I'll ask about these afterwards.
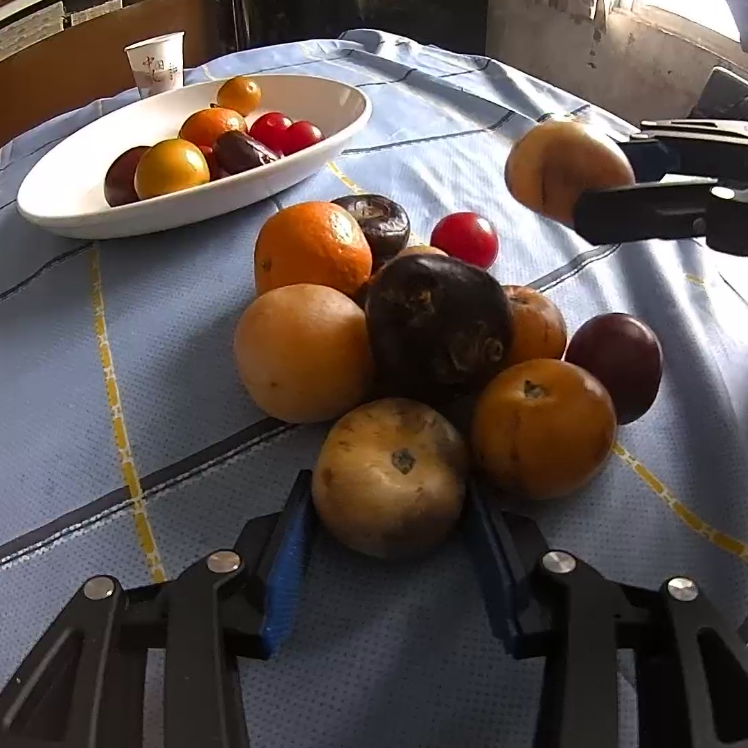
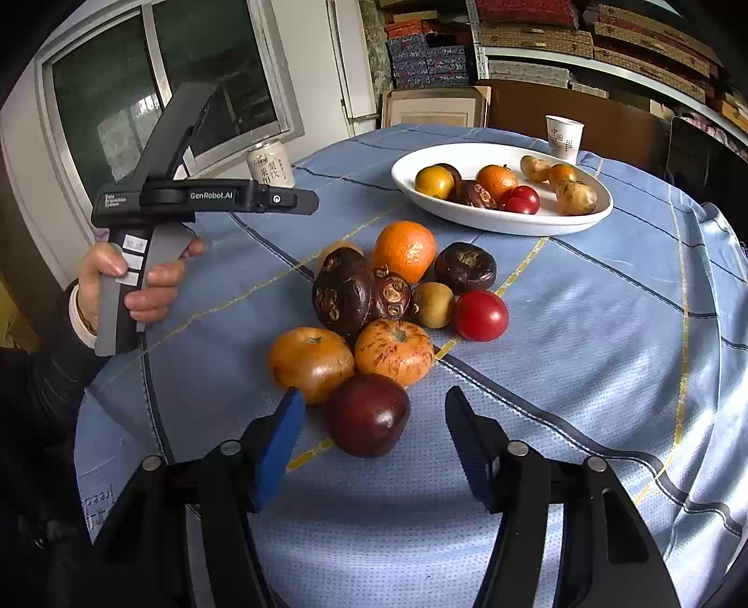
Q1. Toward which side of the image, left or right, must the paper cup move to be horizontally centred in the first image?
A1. right

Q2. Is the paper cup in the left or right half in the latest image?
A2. right

